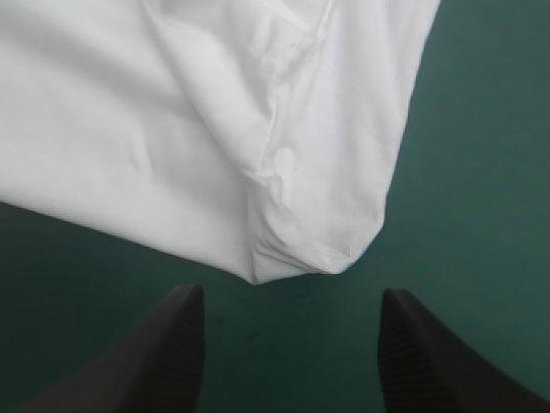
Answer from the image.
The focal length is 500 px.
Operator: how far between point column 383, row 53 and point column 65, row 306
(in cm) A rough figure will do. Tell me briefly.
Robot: The distance separating point column 383, row 53 and point column 65, row 306 is roughly 19 centimeters.
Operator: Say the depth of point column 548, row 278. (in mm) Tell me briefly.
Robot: Seen from the camera, point column 548, row 278 lies at a depth of 237 millimeters.
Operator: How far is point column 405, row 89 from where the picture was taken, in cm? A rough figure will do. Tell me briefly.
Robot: From where the picture was taken, point column 405, row 89 is about 23 centimeters away.
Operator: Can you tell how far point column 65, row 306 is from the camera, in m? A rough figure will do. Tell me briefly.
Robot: In this image, the depth of point column 65, row 306 is roughly 0.25 meters.
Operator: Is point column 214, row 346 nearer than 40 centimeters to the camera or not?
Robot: Yes
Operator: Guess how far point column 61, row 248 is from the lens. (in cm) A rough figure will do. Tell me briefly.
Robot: In camera coordinates, point column 61, row 248 has a depth of 25 centimeters.
